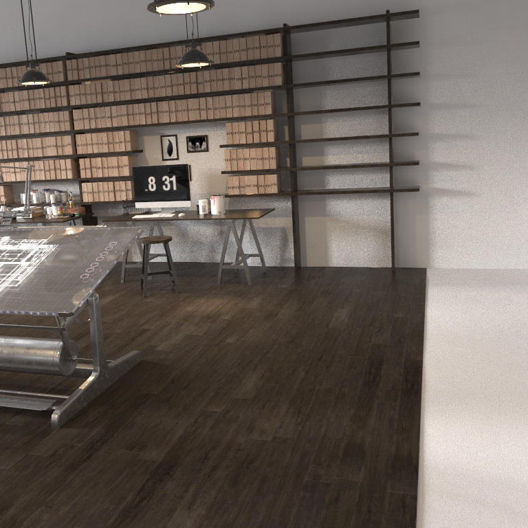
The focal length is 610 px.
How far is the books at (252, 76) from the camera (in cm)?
619.6
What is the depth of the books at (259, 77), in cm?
617.4
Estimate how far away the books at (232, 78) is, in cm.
626.7
